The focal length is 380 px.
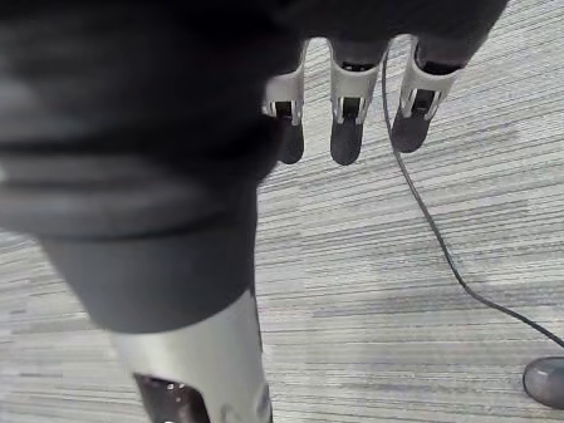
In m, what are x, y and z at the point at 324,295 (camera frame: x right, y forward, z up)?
(0.075, 0.646, -0.146)

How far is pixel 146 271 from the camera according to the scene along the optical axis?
0.184ft

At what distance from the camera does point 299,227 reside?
707 millimetres

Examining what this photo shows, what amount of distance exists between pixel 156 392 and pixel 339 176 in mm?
645

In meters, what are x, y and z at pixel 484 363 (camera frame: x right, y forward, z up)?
(0.285, 0.503, -0.213)

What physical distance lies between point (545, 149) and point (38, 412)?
133.1 centimetres

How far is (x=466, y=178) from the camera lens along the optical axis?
57.9 cm

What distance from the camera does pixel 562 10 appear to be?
0.58 meters

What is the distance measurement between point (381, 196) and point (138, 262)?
61.4 centimetres

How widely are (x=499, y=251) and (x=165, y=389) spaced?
576mm

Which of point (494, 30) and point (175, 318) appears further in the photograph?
point (494, 30)

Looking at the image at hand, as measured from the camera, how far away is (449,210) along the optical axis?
580 mm

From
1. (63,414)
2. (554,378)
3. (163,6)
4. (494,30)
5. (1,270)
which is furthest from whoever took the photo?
(1,270)

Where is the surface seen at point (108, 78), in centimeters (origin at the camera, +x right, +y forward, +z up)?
(-1.9, 4.5, 1.5)

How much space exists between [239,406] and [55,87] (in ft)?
0.19

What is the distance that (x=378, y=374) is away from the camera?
1.859 ft

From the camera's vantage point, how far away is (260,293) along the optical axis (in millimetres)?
717

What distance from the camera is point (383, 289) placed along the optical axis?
59.6cm

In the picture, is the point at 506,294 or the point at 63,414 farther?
the point at 63,414

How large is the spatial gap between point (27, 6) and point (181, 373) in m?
0.05

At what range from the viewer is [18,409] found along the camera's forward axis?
108.0 centimetres

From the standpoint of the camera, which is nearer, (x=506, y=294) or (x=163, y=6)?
(x=163, y=6)

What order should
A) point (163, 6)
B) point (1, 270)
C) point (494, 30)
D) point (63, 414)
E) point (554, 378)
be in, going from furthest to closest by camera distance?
1. point (1, 270)
2. point (63, 414)
3. point (494, 30)
4. point (554, 378)
5. point (163, 6)
